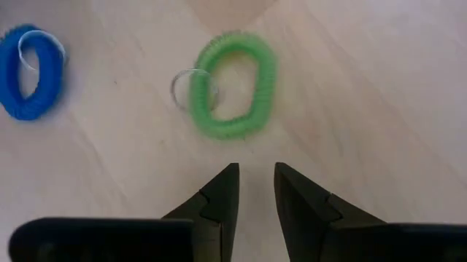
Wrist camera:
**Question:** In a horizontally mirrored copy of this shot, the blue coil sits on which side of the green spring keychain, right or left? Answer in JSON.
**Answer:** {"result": "right"}

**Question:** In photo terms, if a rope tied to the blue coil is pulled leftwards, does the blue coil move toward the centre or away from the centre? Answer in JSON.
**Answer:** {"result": "away from the centre"}

